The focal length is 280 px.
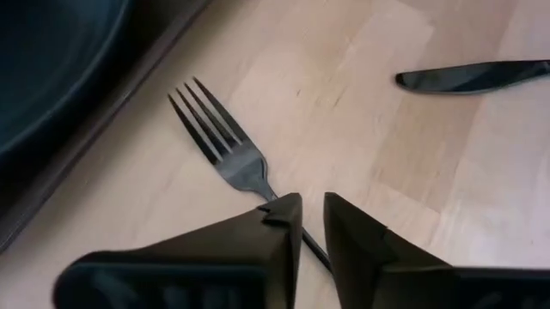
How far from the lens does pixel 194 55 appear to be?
0.174 m

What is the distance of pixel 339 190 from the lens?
0.160 meters

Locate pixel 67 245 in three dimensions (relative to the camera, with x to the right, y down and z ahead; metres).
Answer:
(-0.106, 0.044, 0.138)

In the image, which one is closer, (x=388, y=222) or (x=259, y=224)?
(x=259, y=224)

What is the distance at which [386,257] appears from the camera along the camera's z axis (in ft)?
0.198

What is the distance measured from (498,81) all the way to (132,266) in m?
0.236

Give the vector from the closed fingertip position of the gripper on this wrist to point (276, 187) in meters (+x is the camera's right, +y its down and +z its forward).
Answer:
(-0.011, -0.002, 0.047)

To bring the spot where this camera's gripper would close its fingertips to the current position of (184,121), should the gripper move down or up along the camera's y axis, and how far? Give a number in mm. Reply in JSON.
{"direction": "up", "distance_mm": 40}

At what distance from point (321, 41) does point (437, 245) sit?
14.5 centimetres

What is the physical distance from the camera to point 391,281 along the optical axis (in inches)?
2.09

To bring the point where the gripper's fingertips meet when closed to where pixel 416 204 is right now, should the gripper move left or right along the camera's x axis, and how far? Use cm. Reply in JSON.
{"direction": "right", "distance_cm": 7.1}

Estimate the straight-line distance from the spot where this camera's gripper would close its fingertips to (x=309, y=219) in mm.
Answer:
47

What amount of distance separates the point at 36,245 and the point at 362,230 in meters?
0.158

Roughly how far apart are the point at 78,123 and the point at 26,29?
0.081 meters

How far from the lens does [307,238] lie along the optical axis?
0.149 m

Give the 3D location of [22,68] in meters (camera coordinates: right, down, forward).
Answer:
(-0.143, -0.050, 0.154)

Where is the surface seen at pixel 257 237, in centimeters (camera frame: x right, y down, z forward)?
(-0.5, 2.0, 6.8)

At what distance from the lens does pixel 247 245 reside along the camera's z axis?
0.063m

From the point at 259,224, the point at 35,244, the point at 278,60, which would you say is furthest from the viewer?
the point at 278,60

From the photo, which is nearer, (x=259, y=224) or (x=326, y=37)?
(x=259, y=224)

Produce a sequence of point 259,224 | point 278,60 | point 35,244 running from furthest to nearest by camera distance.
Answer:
point 278,60 > point 35,244 > point 259,224

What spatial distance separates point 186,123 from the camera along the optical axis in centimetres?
16.0

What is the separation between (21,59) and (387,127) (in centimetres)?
21.6

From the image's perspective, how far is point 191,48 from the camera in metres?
0.175

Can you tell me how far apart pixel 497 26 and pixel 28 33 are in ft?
1.019

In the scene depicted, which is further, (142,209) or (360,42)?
(360,42)

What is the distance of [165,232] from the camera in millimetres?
145
